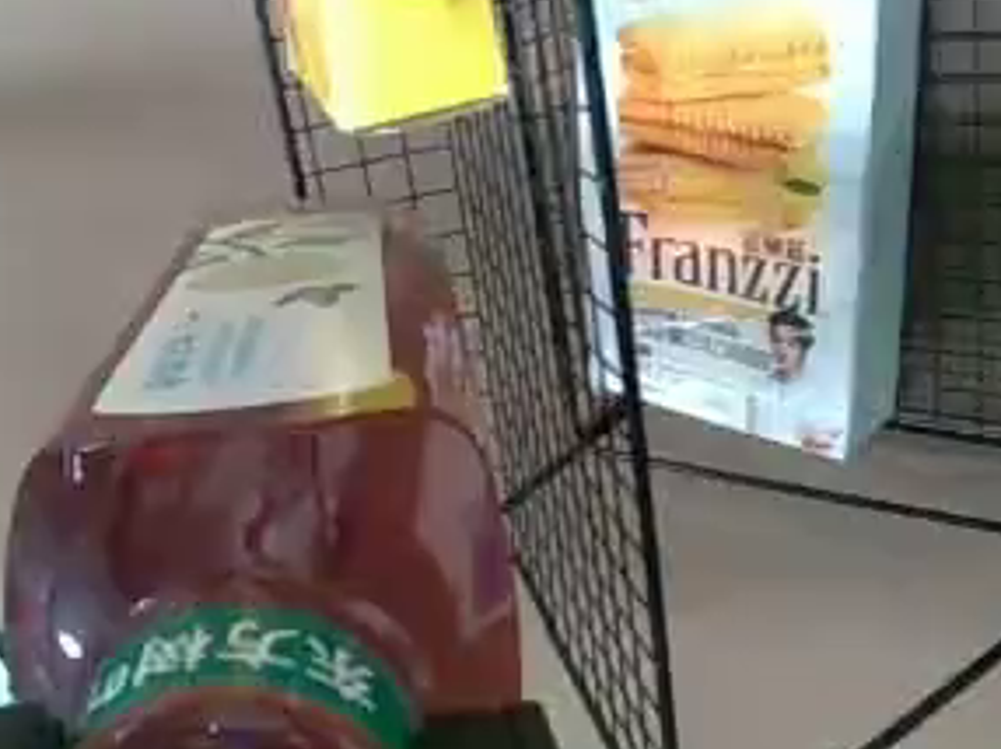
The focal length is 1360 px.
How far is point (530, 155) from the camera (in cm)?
51.7
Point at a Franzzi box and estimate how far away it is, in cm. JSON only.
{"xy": [757, 68], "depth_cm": 40.0}
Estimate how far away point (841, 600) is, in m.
0.514
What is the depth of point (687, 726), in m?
0.600
